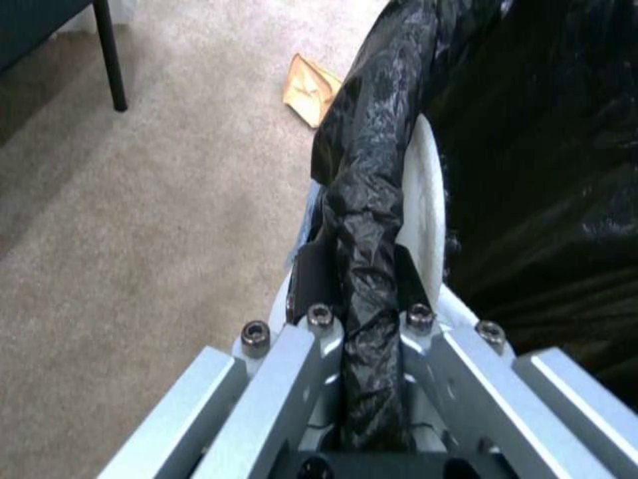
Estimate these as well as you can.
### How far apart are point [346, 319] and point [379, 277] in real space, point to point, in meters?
0.014 meters

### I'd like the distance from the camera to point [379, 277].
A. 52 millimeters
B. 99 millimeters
B

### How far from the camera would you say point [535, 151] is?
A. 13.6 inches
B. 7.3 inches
B

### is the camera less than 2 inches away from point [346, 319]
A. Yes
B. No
B

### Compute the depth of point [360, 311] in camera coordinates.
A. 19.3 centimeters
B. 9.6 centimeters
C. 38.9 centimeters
B

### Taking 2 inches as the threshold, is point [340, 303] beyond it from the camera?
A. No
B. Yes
B

